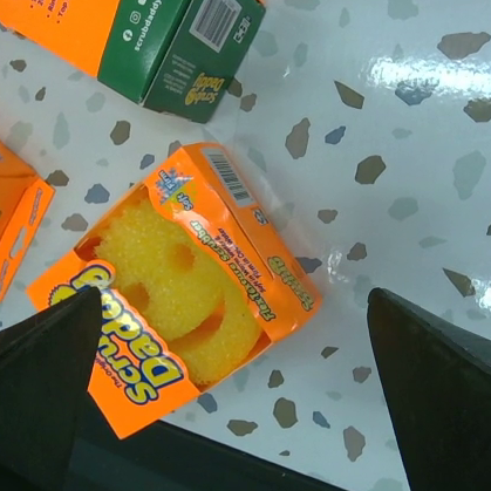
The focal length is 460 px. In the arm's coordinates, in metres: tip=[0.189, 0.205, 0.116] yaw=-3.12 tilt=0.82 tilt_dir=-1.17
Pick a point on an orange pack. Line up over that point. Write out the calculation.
Orange pack: pixel (200, 284)
Where the gripper would land: (308, 255)
Gap right in the picture ≈ -0.045 m
Gap up in the picture ≈ -0.012 m
Picture right, in the arm's axes = (cos(yaw), sin(yaw)) = (cos(-3.12), sin(-3.12)) = (-1.000, -0.022)
Picture up, in the arm's axes = (-sin(yaw), cos(yaw)) = (0.022, -1.000)
Move = gap right * picture right + gap up * picture up = -0.045 * (-1.000, -0.022) + (-0.012) * (0.022, -1.000) = (0.045, 0.013) m
New position = tip + move = (0.189, 0.205) + (0.045, 0.013) = (0.234, 0.218) m
Length of the move = sqrt(0.045^2 + 0.013^2) = 0.047 m
Already lined up (within 0.02 m)? 0.047 >= 0.02, so no
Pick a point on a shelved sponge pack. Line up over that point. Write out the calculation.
Shelved sponge pack: pixel (162, 27)
Where the gripper would land: (308, 255)
Gap right in the picture ≈ -0.041 m
Gap up in the picture ≈ 0.097 m
Picture right, in the arm's axes = (cos(yaw), sin(yaw)) = (cos(-3.12), sin(-3.12)) = (-1.000, -0.022)
Picture up, in the arm's axes = (-sin(yaw), cos(yaw)) = (0.022, -1.000)
Move = gap right * picture right + gap up * picture up = -0.041 * (-1.000, -0.022) + 0.097 * (0.022, -1.000) = (0.043, -0.096) m
New position = tip + move = (0.189, 0.205) + (0.043, -0.096) = (0.232, 0.109) m
Length of the move = sqrt(0.043^2 + (-0.096)^2) = 0.105 m
Already lined up (within 0.02 m)? 0.105 >= 0.02, so no
